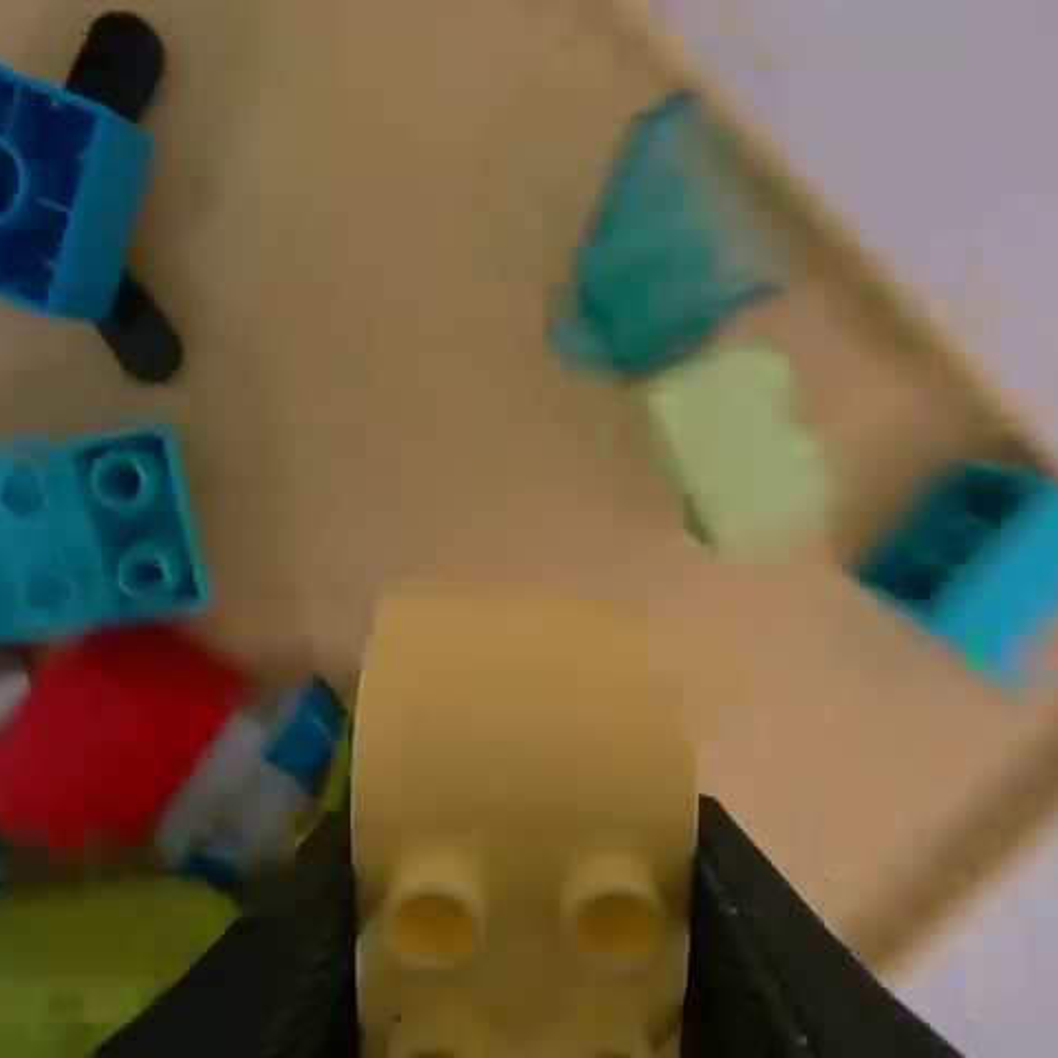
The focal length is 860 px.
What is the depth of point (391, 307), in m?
0.158
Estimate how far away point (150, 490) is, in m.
0.141
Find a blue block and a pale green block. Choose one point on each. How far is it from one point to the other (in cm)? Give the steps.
Blue block: at (1, 181), depth ~ 13.0 cm
Pale green block: at (750, 468), depth ~ 13.5 cm
Difference across the image ~ 12.3 cm
Depth difference = 13.5 - 13.0 = 0.5 cm
Straight-line distance = sqrt(difference across the image**2 + depth difference**2) = sqrt(12.3**2 + 0.5**2) = 12.3 cm
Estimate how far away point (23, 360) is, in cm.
15.7
